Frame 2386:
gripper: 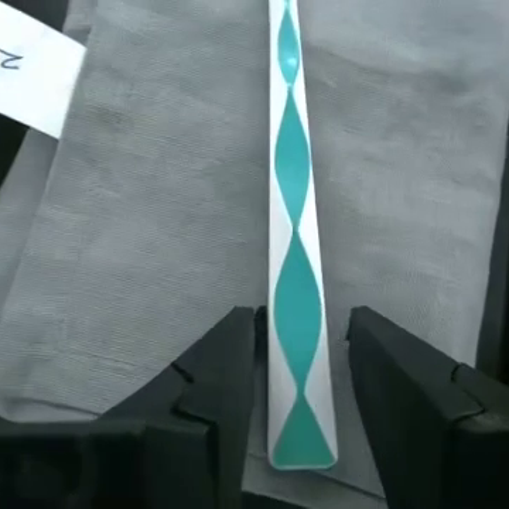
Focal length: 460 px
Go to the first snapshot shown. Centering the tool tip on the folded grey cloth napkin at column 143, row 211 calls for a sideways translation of 4 centimeters left.
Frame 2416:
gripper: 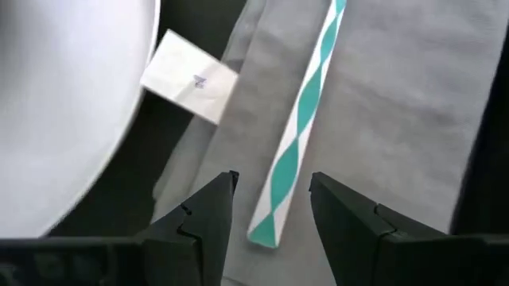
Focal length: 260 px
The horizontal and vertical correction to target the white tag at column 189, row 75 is 4 centimeters left and 4 centimeters up.
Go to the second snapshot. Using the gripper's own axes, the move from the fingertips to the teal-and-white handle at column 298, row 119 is 1 centimeter right, 2 centimeters up and 2 centimeters forward.
